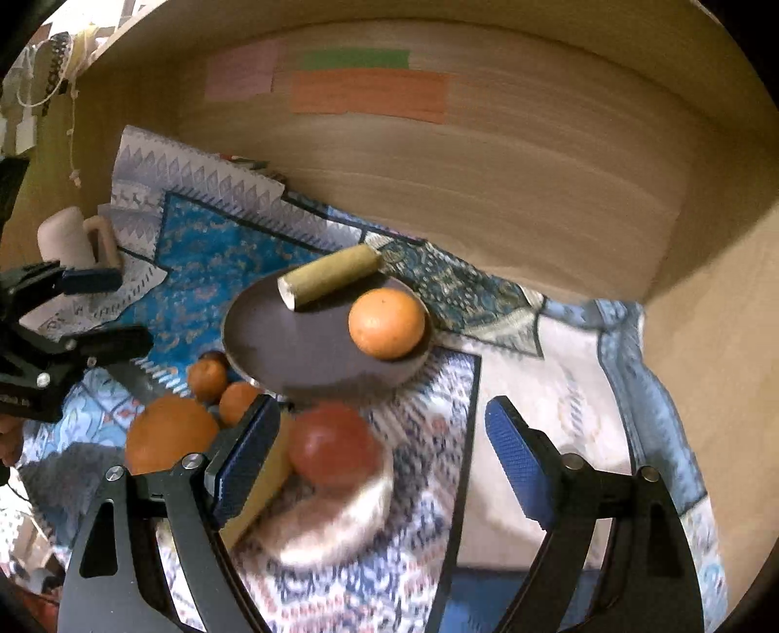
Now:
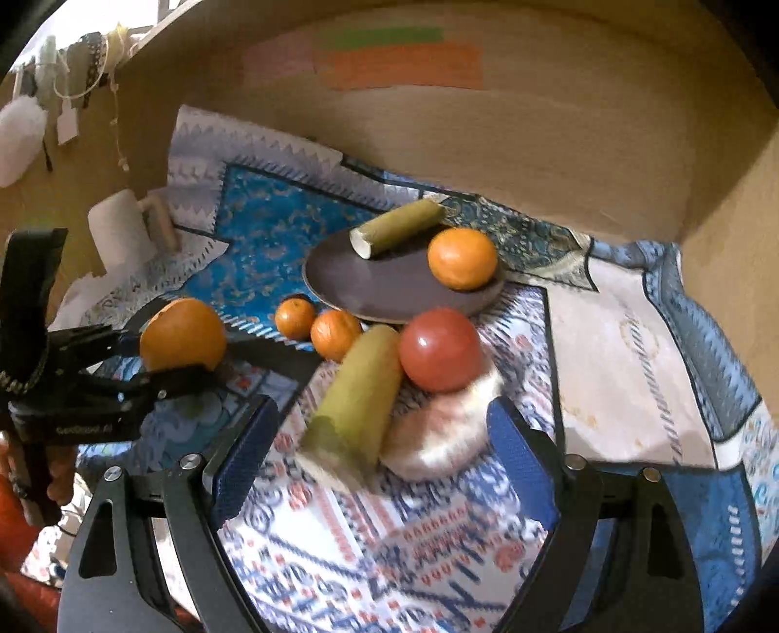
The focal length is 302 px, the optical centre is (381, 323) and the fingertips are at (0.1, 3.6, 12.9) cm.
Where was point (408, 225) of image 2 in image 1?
[339, 276]
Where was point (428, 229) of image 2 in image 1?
[363, 279]
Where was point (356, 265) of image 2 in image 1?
[281, 315]
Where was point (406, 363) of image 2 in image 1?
[295, 457]
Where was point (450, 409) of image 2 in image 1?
[336, 507]
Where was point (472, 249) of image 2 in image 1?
[393, 317]
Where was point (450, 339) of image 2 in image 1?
[335, 444]
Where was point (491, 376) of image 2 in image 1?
[381, 478]
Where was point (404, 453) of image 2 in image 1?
[288, 541]
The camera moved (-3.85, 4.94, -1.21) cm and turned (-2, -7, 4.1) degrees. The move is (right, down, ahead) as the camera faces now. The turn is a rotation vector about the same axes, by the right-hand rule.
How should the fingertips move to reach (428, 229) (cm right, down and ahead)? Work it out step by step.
Match in image 1: (363, 279)
Lens distortion: too large to triangulate
Depth by eye ≈ 34.4 cm
Right of the camera ≈ 5.6 cm
Down from the camera ≈ -11.1 cm
Offset = (right, down, depth) - fingertips = (5.6, -11.1, 34.4) - (0.1, 3.6, 12.9) = (5.5, -14.7, 21.5) cm
Between the fingers? no
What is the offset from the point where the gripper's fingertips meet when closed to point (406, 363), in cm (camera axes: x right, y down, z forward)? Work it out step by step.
Match in image 1: (295, 457)
Lens distortion: too large to triangulate
Depth by eye ≈ 16.8 cm
Right of the camera = (x - centre x) * depth / focal length = (406 - 381) * 16.8 / 302 = 1.4 cm
Down from the camera = (y - centre y) * depth / focal length = (363 - 323) * 16.8 / 302 = 2.2 cm
Offset = (right, down, depth) - fingertips = (1.4, 2.2, 16.8) - (0.1, 3.6, 12.9) = (1.3, -1.4, 3.9) cm
Between the fingers? no
